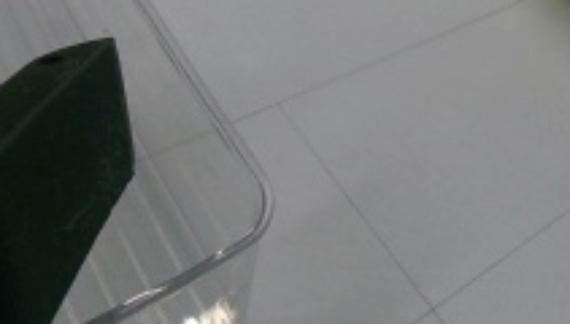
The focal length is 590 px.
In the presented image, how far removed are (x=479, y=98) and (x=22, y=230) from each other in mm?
196

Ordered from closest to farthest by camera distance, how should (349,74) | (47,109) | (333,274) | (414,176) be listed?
(47,109)
(333,274)
(414,176)
(349,74)

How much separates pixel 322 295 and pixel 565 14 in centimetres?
18.8

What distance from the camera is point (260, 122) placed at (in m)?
0.214

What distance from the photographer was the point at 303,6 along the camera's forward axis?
25.0 centimetres

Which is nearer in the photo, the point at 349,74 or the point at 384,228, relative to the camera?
the point at 384,228

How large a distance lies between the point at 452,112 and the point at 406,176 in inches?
1.53

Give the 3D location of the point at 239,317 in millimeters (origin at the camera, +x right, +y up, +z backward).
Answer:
(-13, -45, -176)

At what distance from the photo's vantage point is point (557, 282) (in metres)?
0.191

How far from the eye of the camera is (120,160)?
9.8 cm

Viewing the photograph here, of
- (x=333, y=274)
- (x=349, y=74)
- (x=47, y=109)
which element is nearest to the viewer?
(x=47, y=109)

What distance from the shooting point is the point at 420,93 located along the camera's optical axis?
229mm

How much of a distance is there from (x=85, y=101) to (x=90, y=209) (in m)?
0.016

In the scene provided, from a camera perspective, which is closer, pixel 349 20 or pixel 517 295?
pixel 517 295

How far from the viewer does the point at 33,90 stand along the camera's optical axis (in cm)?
8.1

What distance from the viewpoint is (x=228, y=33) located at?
0.774ft

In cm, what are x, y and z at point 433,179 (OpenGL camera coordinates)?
(5.4, -0.6, -20.7)

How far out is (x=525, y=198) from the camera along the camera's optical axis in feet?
0.680

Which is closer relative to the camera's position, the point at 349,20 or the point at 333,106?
the point at 333,106

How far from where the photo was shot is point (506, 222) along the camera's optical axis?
0.201 metres

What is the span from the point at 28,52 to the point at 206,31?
0.065 meters

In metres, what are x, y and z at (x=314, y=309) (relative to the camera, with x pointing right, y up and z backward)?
(0.009, -0.044, -0.179)

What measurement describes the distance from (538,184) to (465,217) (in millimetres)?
35
